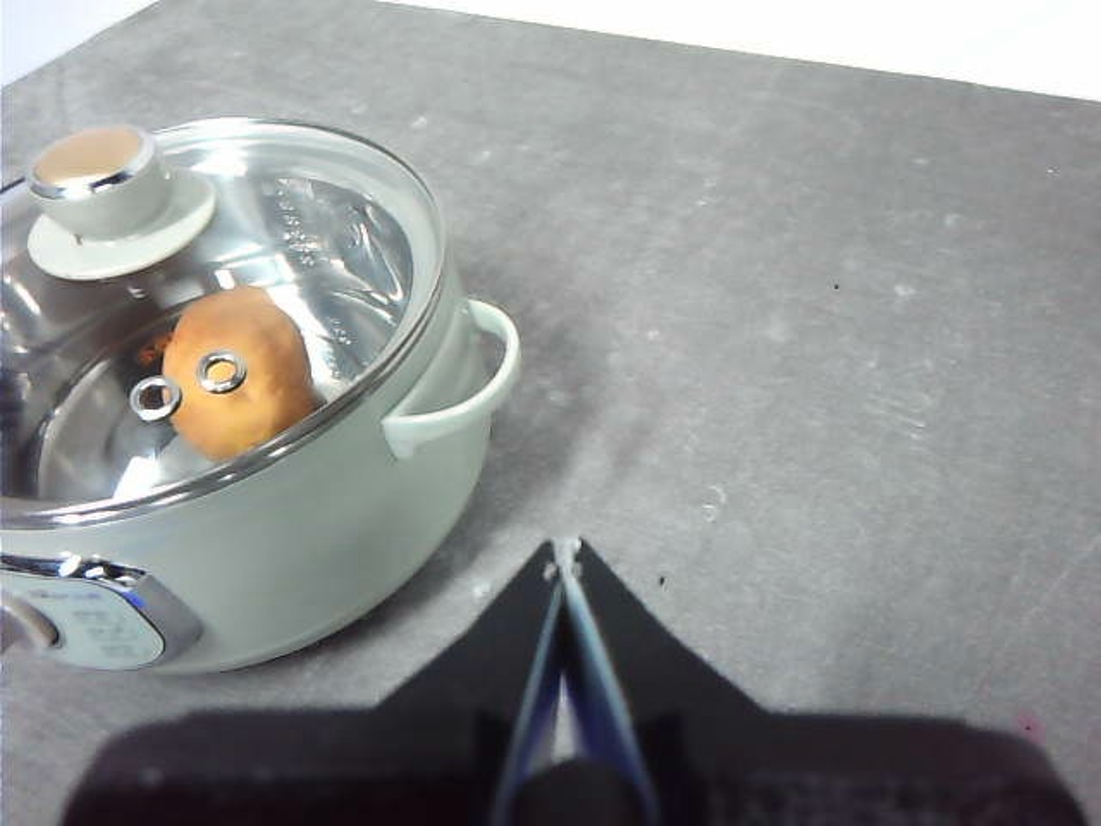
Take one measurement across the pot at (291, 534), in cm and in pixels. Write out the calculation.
True size ≈ 25.7 cm
Edges: (260, 119), (260, 661)
Apparent size = 661 − 119 = 542 px
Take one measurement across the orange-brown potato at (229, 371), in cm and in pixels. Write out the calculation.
True size ≈ 5.7 cm
Edges: (180, 398), (299, 335)
Apparent size = √((299 − 180)² + (398 − 335)²) = 135 px
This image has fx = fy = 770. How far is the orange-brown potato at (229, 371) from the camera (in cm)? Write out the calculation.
Depth = focal length × true size / apparent size = 770 × 5.7 / 135 = 32.5 cm
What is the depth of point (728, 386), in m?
0.445
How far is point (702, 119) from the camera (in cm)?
63.0
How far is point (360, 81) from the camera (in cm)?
71.5
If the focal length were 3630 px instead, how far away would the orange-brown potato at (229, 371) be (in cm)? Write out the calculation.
Depth = focal length × true size / apparent size = 3630 × 5.7 / 135 = 153.3 cm
